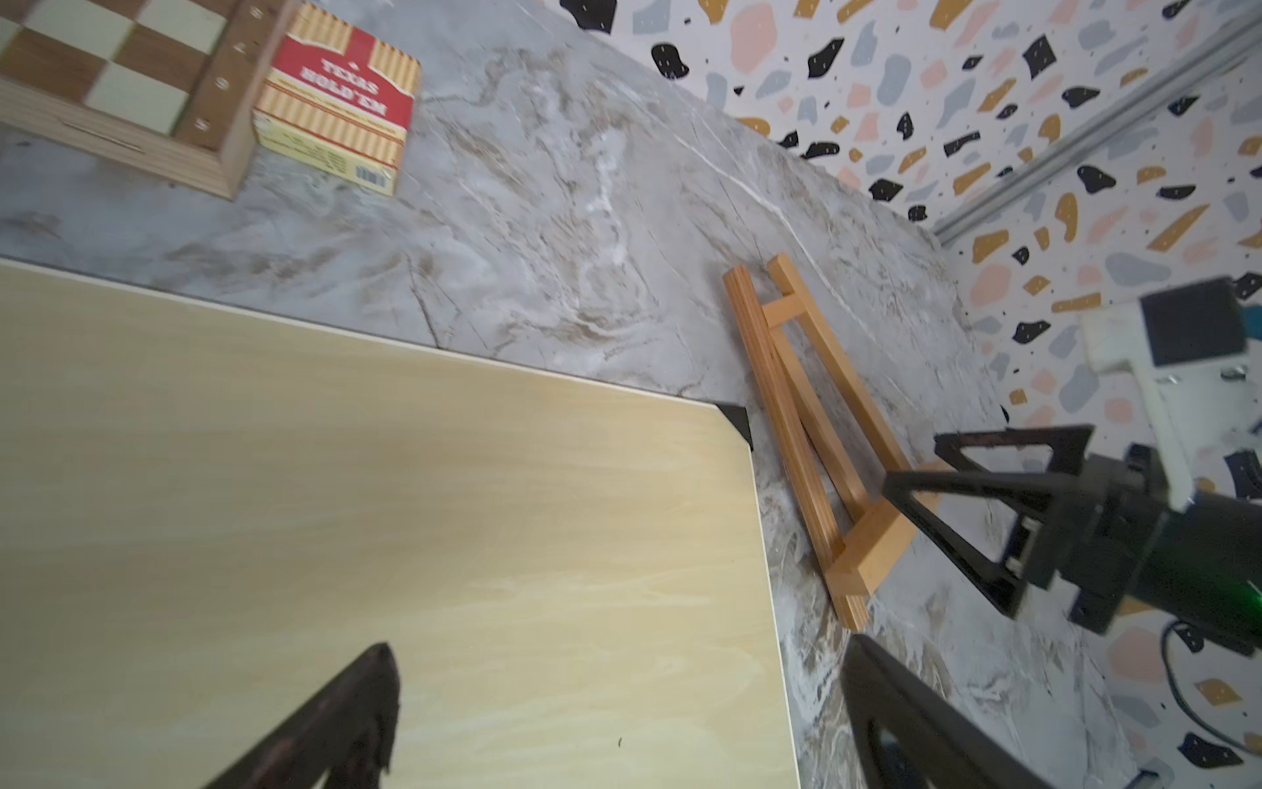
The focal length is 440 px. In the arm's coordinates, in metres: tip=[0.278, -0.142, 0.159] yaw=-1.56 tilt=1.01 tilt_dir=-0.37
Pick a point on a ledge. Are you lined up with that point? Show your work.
Ledge: at (871, 549)
Where the gripper would land if it went straight down: (466, 646)
Offset right in the image ≈ 0.268 m
Offset up in the image ≈ 0.056 m
Image right, in the arm's axes = (cos(yaw), sin(yaw)) = (cos(-1.56), sin(-1.56)) = (0.011, -1.000)
Image up, in the arm's axes = (-sin(yaw), cos(yaw)) = (1.000, 0.011)
Move = offset right × image right + offset up × image up = 0.268 × (0.011, -1.000) + 0.056 × (1.000, 0.011) = (0.059, -0.267) m
New position = tip + move = (0.278, -0.142) + (0.059, -0.267) = (0.337, -0.409) m
Length of the move = √(0.059² + (-0.267)²) = 0.273 m
Lined up (within 0.02 m)? 0.273 ≥ 0.02, so no
